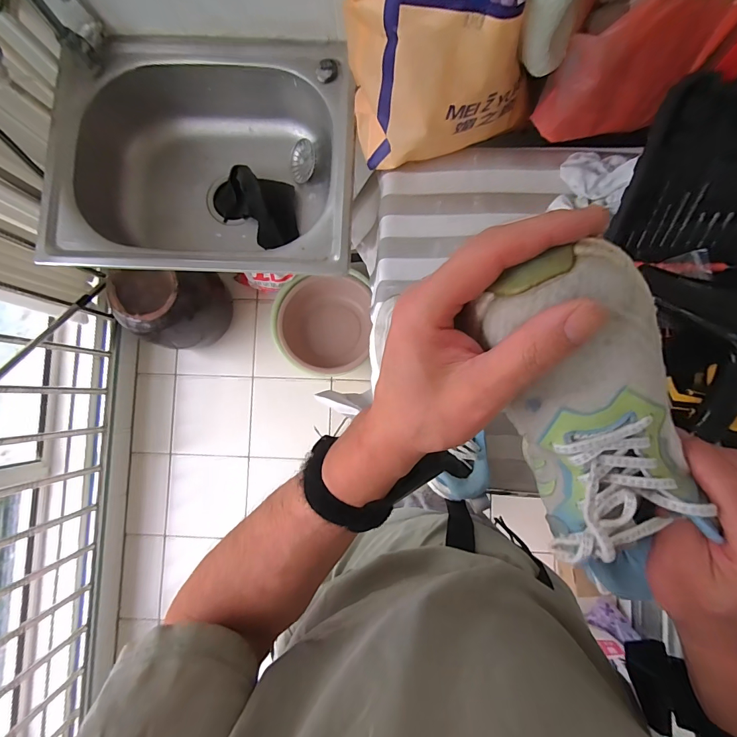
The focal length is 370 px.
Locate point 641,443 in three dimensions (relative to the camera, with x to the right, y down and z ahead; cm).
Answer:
(15.7, 4.3, 21.5)

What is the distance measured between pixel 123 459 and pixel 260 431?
19.82 inches

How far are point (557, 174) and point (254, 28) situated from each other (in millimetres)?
530

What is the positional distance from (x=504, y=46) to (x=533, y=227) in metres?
0.412

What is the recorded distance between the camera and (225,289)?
53.65 inches

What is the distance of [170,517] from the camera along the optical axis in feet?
4.888

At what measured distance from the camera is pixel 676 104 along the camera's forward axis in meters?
0.409

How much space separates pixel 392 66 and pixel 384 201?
0.189m

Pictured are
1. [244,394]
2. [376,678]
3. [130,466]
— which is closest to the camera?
[376,678]

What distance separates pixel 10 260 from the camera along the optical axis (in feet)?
3.250

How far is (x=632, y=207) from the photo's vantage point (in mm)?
483

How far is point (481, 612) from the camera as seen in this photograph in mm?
294

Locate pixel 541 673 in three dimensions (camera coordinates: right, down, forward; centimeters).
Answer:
(11.6, 20.4, 25.0)

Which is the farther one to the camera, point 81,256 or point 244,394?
point 244,394

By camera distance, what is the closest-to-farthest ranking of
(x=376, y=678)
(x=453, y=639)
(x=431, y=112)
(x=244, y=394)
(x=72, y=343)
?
(x=376, y=678), (x=453, y=639), (x=431, y=112), (x=72, y=343), (x=244, y=394)

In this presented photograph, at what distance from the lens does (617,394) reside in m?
0.201

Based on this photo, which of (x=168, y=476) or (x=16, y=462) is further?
(x=168, y=476)

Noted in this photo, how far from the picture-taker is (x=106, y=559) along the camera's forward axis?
51.71 inches

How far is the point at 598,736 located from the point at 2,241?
4.618 ft

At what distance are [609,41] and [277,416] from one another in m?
1.358

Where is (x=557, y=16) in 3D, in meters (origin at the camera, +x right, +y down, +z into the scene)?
(0.212, -0.395, 0.419)

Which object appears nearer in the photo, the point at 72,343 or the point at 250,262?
the point at 250,262

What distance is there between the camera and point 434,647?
0.250 meters
